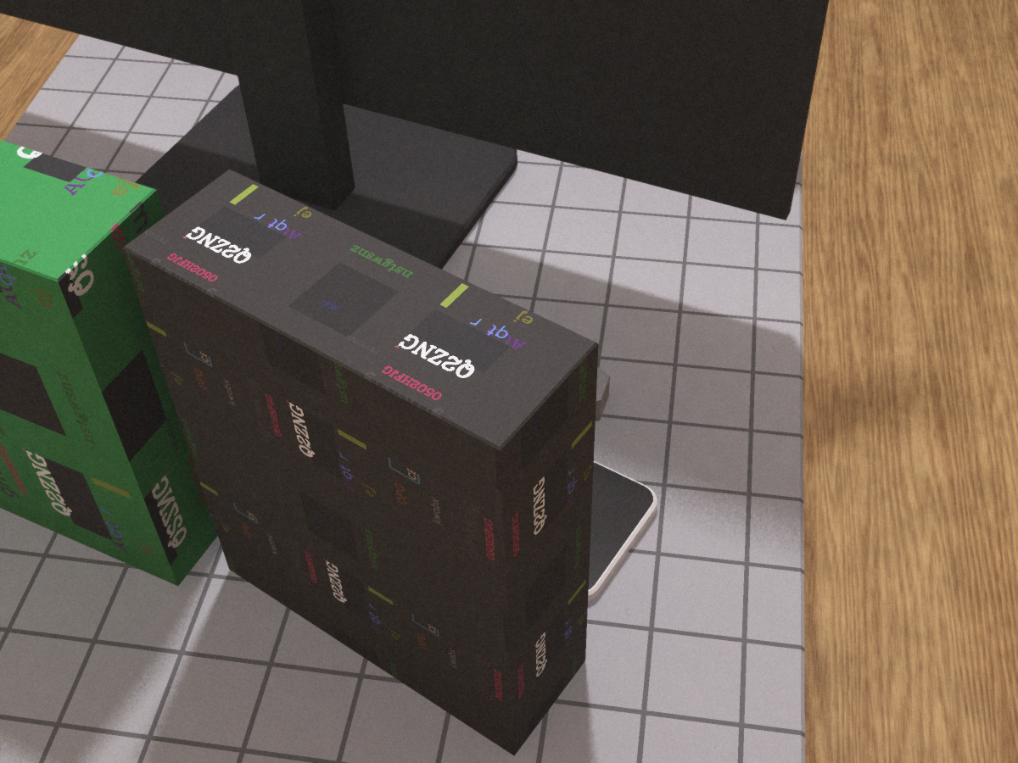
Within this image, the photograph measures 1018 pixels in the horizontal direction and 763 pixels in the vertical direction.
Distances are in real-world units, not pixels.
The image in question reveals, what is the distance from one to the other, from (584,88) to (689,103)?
0.059m

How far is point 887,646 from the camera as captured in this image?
4.895ft

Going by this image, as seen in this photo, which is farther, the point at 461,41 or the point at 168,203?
the point at 168,203

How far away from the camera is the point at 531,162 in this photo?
0.828 m

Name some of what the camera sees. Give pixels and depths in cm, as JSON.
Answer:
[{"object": "monitor", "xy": [480, 79], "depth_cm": 69.4}]

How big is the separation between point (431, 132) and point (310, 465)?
411 mm

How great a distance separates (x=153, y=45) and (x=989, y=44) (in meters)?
1.993

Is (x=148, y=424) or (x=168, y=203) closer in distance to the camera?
(x=148, y=424)

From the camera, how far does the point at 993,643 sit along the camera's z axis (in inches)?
58.69

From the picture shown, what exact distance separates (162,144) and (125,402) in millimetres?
383

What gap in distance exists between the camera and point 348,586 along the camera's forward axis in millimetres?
533

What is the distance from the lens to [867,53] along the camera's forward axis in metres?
2.354

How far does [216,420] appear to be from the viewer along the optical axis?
50.5cm

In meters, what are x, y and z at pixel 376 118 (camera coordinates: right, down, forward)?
(-0.091, -0.180, 0.850)

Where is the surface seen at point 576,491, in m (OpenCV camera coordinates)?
(0.025, 0.041, 0.463)

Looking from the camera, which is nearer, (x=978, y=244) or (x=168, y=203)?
(x=168, y=203)

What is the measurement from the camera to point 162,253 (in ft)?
1.491

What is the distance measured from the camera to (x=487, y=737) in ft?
1.792
